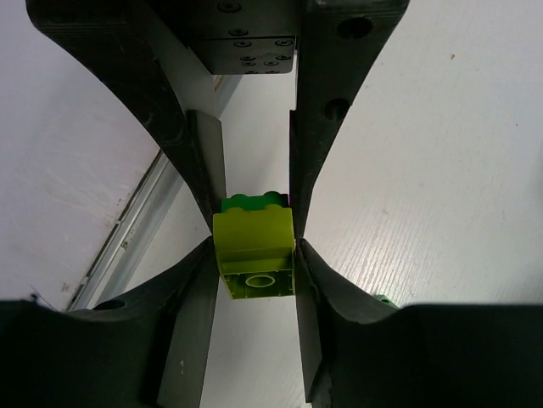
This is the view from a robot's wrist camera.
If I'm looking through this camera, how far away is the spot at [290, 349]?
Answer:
About 12.2 inches
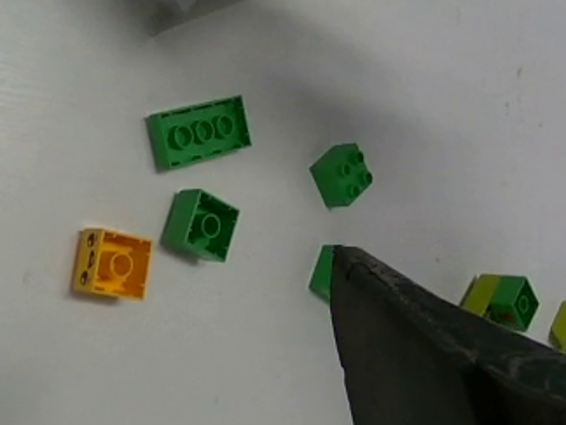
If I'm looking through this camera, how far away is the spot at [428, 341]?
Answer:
About 3.9 inches
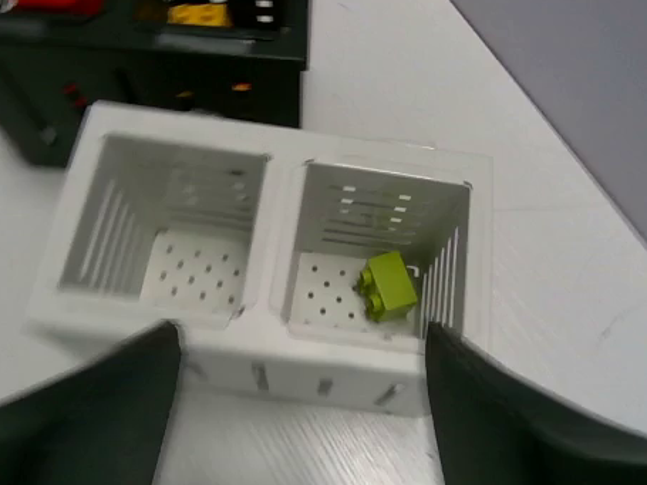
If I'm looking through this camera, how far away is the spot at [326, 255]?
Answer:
About 13.7 inches
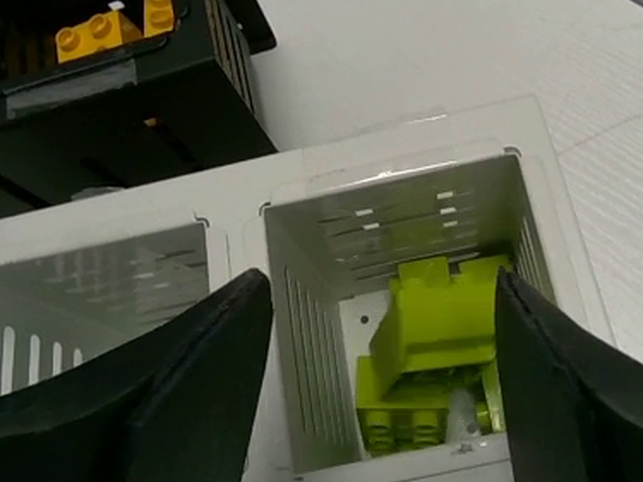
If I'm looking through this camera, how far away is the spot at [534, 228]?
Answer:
About 7.1 inches
